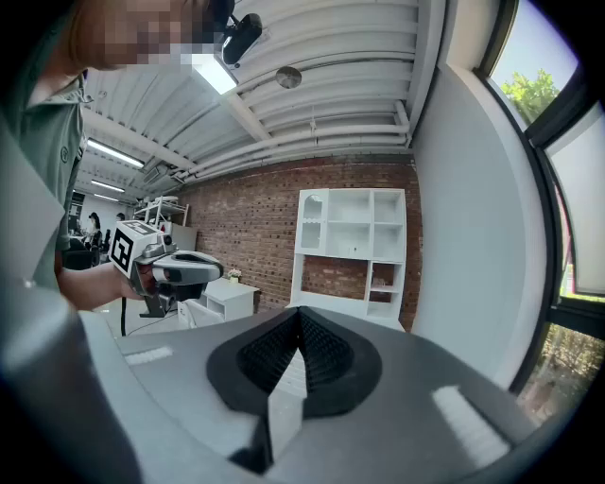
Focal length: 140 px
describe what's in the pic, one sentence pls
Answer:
A fisheye view of a workspace with a brick wall, white furniture, windows on the right, and a person on the left near a handheld device with a black-and-white marker.
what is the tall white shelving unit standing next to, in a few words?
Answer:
Against the brick wall
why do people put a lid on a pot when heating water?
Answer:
The lid traps heat and steam, so the water boils faster.
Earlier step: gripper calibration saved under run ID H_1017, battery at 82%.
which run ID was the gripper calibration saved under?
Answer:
The gripper calibration was saved under run ID H_1017.
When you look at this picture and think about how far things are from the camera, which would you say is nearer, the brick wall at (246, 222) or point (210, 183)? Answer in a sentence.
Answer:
Depth-wise, of the brick wall at (246, 222) and point (210, 183), the nearer is the brick wall at (246, 222).
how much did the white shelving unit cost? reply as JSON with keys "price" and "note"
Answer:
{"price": null, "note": "can't tell the price from the photo"}
